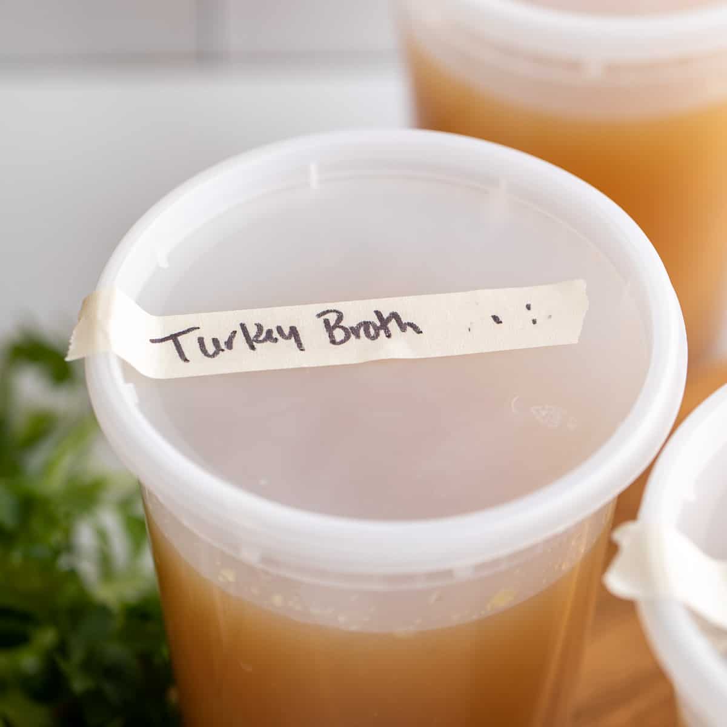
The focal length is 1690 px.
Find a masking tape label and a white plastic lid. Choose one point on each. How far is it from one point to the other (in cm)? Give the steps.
Masking tape label: pixel (329, 331), depth ≈ 33.5 cm
White plastic lid: pixel (396, 253), depth ≈ 35.5 cm
Difference across the image ≈ 2.2 cm
Depth difference = 35.5 - 33.5 = 2.0 cm
Straight-line distance = √(difference across the image² + depth difference²) = √(2.2² + 2.0²) = 3.0 cm
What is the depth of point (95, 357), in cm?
31.9
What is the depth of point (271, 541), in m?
0.295
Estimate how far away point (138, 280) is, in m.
0.340
